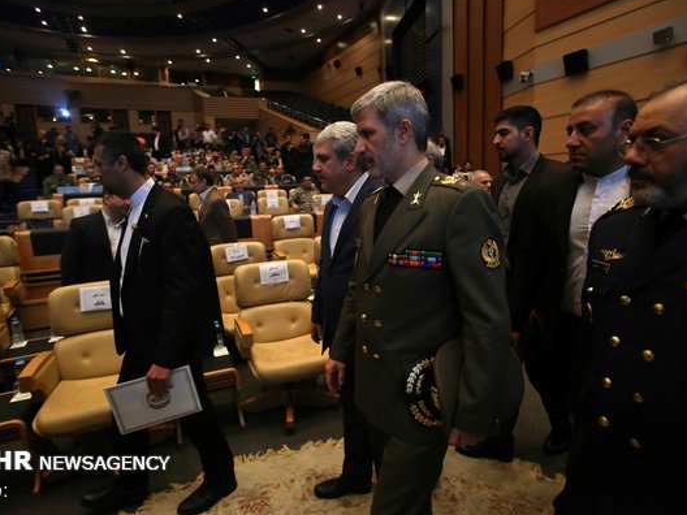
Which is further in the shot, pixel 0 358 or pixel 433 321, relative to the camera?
pixel 0 358

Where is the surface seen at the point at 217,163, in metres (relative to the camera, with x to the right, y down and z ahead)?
(-3.26, -2.45, 10.43)

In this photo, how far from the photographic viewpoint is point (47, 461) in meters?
2.09

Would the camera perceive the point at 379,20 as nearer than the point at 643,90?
No

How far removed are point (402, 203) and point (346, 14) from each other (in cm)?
1805

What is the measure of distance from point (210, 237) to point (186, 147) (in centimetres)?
1171

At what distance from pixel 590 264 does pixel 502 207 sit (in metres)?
1.37

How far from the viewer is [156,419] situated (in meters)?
1.65

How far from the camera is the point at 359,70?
1660 centimetres

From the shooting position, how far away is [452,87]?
27.4 feet

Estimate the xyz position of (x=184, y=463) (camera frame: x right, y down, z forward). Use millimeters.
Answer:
(-884, 1143, 2235)

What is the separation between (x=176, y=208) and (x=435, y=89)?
340 inches

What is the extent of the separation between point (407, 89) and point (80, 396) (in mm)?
2178

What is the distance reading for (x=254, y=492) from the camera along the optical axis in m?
2.00

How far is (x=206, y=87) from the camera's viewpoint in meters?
21.1

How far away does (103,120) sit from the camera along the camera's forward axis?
18.6 m

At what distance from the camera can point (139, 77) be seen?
2225 centimetres

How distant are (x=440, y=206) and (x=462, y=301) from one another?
0.26 m

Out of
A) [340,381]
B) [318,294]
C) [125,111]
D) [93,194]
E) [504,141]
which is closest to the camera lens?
[340,381]

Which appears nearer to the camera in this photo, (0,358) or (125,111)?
(0,358)

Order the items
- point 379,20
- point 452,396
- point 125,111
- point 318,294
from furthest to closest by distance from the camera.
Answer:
1. point 125,111
2. point 379,20
3. point 318,294
4. point 452,396

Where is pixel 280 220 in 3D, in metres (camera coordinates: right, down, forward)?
(-0.70, -0.41, 4.50)

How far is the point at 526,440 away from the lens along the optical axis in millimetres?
2345
